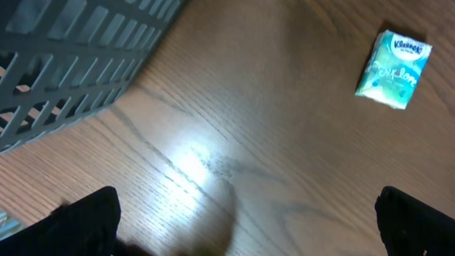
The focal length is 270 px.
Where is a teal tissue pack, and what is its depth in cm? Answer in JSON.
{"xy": [401, 53], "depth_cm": 28.0}
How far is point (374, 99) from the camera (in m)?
0.32
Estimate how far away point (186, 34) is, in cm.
32.3
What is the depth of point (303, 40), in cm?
31.5
